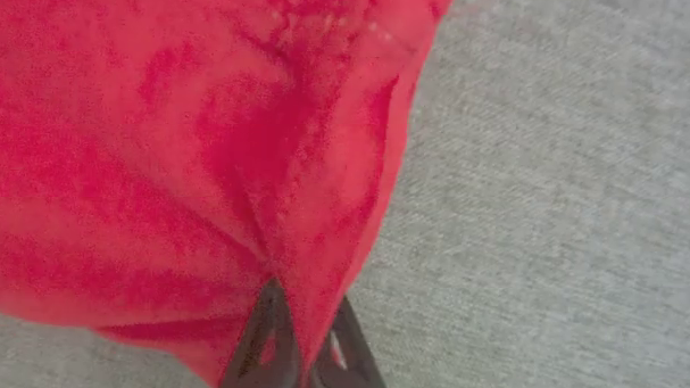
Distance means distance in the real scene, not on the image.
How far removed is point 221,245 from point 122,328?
0.027 metres

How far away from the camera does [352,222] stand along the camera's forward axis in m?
0.101

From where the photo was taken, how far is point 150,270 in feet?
0.349

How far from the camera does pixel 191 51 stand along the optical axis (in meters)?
0.105

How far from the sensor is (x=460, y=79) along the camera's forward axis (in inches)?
4.68

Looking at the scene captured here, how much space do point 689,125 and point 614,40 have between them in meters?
0.025

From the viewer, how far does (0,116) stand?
101 millimetres

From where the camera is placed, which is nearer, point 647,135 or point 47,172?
point 47,172

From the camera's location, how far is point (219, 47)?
0.106m

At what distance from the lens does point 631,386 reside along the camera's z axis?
129 mm

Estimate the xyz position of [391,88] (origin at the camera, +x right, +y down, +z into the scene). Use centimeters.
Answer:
(0.8, -1.9, 10.7)

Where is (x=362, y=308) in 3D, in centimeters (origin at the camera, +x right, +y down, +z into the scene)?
(0.4, 2.4, 11.8)

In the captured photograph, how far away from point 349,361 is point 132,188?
0.179 ft

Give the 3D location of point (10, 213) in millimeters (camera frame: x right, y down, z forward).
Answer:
(-64, 3, 102)

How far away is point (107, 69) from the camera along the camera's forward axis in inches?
3.99

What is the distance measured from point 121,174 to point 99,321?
0.098 feet

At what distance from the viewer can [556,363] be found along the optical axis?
12.6cm

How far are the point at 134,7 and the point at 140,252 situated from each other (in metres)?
0.046

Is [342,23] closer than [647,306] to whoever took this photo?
Yes

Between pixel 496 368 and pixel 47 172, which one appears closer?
pixel 47 172

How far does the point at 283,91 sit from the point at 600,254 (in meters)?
0.075
